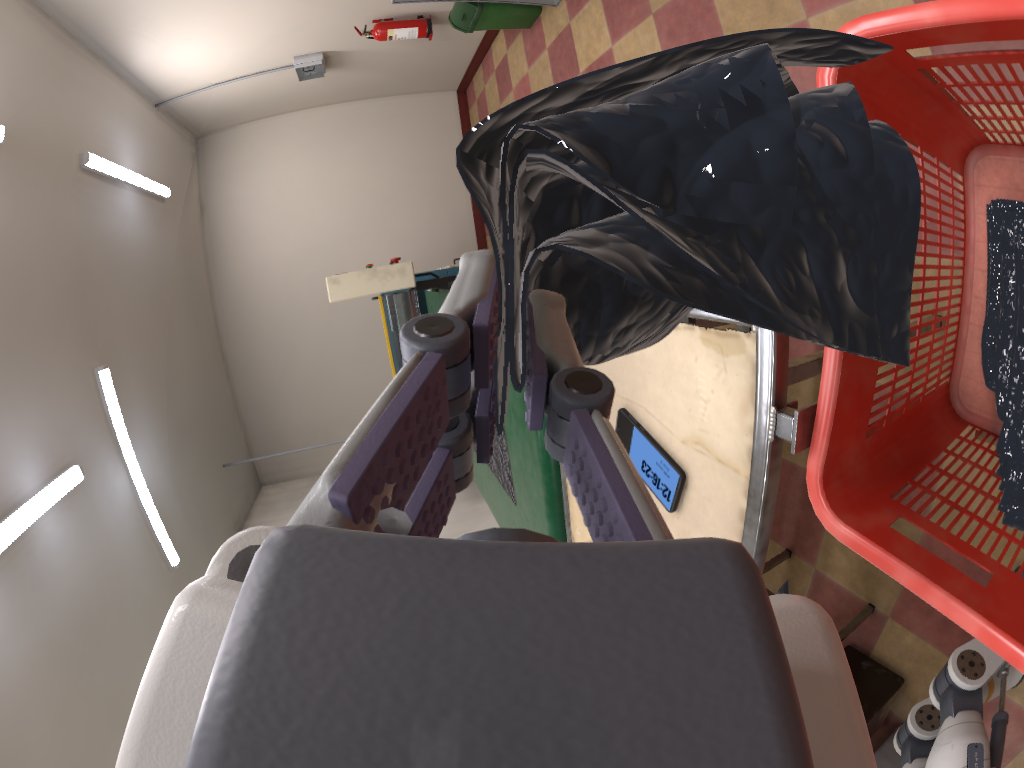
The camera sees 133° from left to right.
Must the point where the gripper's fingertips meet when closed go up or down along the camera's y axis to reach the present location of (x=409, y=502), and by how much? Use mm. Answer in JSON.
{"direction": "down", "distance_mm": 38}

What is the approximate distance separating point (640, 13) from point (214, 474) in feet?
12.802

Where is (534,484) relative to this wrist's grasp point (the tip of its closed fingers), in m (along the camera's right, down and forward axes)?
(0.058, 0.274, 0.989)

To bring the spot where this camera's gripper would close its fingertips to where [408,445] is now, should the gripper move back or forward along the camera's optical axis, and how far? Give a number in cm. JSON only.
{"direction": "back", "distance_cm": 5.9}

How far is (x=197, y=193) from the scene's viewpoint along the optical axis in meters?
3.079

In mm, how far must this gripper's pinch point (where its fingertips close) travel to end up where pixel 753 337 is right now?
325

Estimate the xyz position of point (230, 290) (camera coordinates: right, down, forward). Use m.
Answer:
(-2.602, -0.864, 3.431)

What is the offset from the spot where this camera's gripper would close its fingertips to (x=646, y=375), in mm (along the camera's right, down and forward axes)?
(178, 2, 431)

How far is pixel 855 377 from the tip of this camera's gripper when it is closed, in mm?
336

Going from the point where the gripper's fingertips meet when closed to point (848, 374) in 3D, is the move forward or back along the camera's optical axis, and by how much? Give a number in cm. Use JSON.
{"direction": "forward", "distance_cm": 16.0}

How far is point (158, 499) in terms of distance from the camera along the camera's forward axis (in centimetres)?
194.5

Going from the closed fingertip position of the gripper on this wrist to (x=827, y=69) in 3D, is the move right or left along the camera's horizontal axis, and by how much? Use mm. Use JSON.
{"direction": "right", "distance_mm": 237}

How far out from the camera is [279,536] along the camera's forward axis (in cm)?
2.2

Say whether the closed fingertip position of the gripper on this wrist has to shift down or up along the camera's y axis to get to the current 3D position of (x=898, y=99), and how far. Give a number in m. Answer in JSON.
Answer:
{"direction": "up", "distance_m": 0.233}

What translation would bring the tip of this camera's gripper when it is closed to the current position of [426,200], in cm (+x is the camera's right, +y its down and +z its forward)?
(-79.8, -169.9, 367.9)

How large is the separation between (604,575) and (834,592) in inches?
61.41

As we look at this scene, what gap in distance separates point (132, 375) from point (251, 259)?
188.1cm

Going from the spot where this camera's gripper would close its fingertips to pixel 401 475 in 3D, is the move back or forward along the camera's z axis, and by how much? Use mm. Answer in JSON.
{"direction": "back", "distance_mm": 60}

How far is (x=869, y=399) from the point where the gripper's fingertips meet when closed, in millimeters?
376

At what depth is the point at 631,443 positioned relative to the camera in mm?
619
